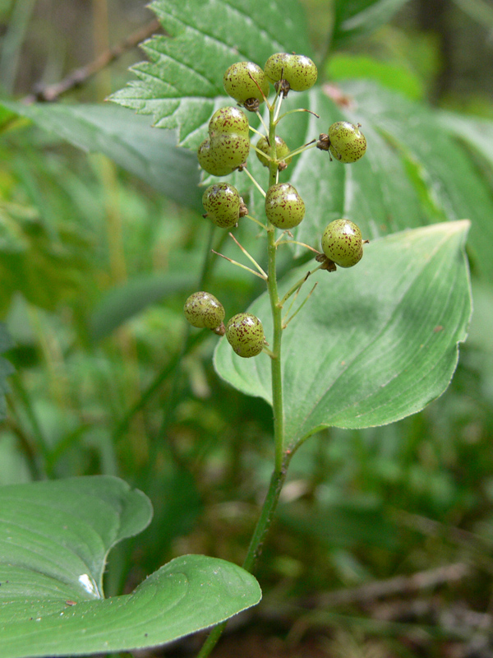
The spot at (x=280, y=206) appears at a camera distance of 0.080 metres.
The green leaf at pixel (x=367, y=335) lies at roughly 0.102 metres from the camera.
Seen from the camera, the spot at (x=47, y=545) lies at a depth of 0.090 metres.
As the crow flies, the spot at (x=354, y=378) to the green leaf at pixel (x=367, y=335) is 0.008 metres.
